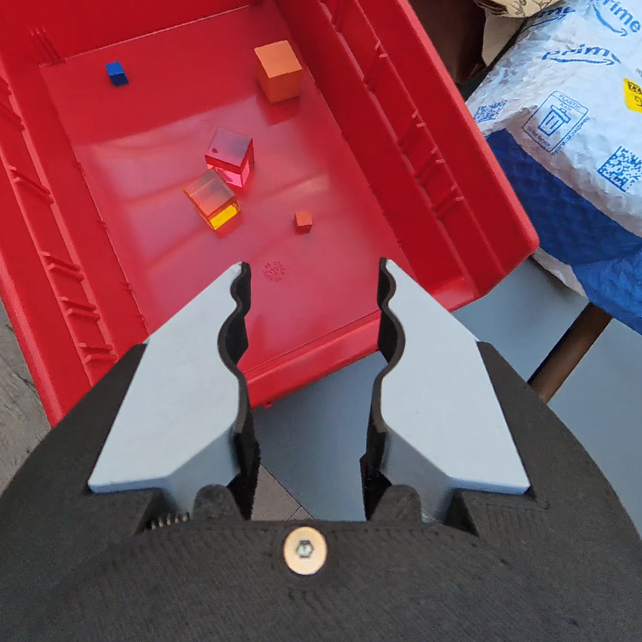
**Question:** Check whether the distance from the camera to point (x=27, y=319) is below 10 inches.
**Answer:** Yes

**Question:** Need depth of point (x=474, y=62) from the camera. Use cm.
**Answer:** Around 27.2 centimeters.

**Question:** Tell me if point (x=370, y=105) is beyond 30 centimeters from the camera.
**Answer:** No

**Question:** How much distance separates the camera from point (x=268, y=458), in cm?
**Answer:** It's roughly 24.0 centimeters from the lens.

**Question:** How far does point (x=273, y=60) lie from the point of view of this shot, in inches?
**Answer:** About 9.5 inches from the camera.

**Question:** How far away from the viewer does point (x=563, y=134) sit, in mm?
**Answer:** 199 millimeters from the camera.

